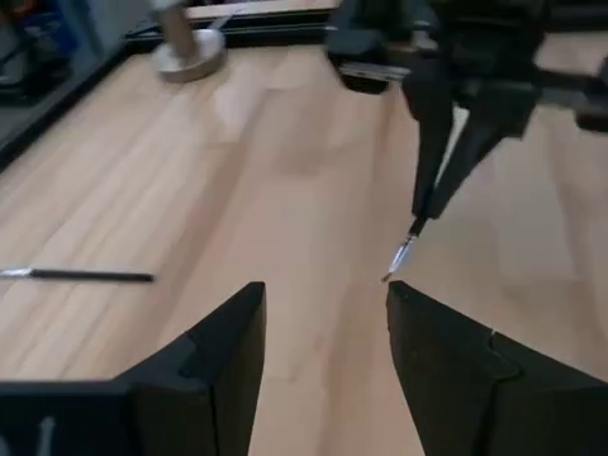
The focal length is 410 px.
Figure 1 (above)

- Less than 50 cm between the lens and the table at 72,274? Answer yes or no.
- Yes.
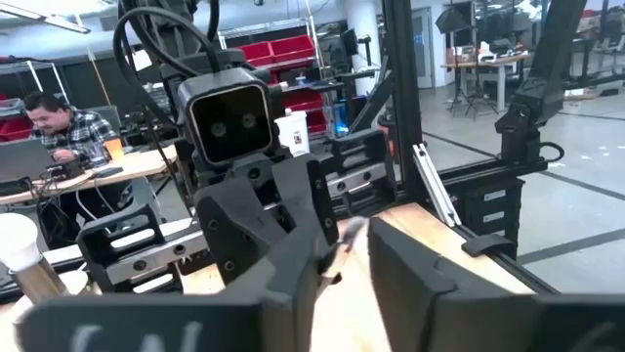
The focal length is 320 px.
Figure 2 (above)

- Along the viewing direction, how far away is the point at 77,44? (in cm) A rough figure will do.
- 357 cm.
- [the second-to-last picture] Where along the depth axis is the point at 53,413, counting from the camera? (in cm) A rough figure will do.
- 3 cm.
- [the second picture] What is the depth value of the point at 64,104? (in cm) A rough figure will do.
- 207 cm.
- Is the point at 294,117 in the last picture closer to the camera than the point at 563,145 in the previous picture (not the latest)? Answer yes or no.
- No.
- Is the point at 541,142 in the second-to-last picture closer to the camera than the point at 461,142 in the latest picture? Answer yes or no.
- Yes.
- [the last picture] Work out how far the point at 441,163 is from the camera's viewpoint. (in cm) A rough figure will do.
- 294 cm.
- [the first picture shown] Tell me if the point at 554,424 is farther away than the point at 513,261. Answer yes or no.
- No.
